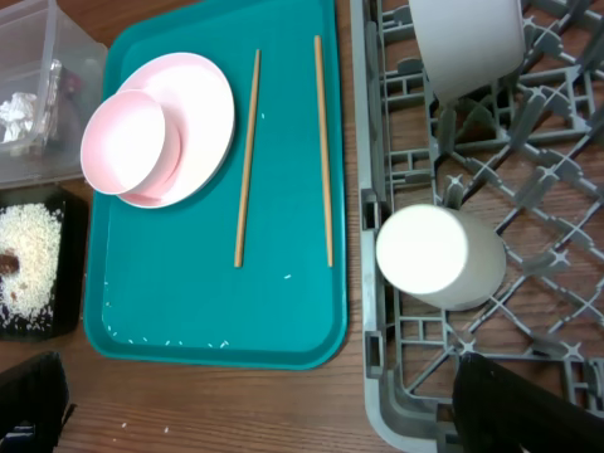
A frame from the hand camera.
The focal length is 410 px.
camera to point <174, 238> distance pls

Maybe 44.1 centimetres.

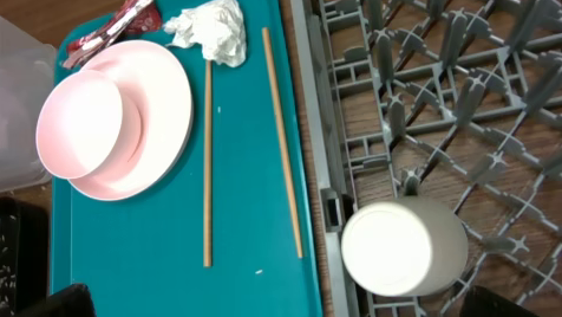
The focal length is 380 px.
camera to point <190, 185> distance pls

Maybe 40.3 centimetres.

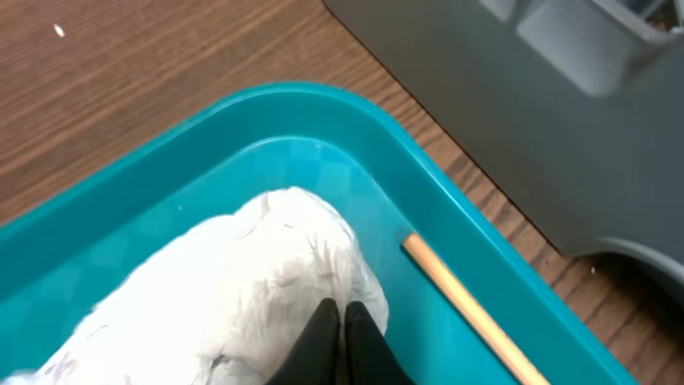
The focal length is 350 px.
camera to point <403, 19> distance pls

Maybe 12.5 centimetres.

